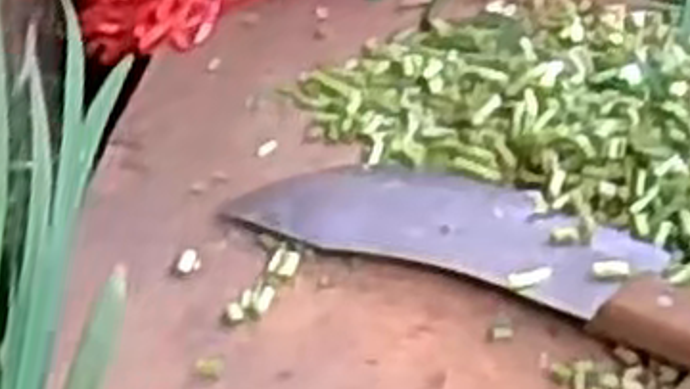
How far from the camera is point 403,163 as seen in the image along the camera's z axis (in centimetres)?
68.0

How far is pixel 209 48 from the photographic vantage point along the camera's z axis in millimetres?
764

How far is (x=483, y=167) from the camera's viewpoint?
667 millimetres

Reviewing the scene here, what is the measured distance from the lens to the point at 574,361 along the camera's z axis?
595 mm

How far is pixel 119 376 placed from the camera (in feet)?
2.047

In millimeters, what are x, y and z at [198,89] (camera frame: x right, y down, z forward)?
(-72, -52, 746)

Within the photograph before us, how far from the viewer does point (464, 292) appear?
626 mm

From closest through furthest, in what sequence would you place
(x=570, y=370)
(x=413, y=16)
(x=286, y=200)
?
(x=570, y=370), (x=286, y=200), (x=413, y=16)

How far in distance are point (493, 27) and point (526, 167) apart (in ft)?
0.330

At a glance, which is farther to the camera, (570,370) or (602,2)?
(602,2)

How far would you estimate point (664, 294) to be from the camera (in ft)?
1.927

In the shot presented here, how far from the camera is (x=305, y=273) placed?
25.52 inches

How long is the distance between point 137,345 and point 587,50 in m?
0.246

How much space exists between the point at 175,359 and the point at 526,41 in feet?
0.739

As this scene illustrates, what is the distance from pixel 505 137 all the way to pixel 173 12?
19.9 cm

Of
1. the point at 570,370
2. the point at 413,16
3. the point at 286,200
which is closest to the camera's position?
the point at 570,370

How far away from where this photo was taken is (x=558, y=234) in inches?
24.67

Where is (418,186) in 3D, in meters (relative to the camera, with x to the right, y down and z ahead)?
(0.033, -0.003, 0.666)

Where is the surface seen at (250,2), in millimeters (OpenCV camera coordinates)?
(-49, -98, 776)

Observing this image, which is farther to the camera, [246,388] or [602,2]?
[602,2]

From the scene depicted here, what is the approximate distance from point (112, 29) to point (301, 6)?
0.330 feet

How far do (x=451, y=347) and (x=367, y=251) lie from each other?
0.205 feet

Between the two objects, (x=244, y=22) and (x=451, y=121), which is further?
(x=244, y=22)
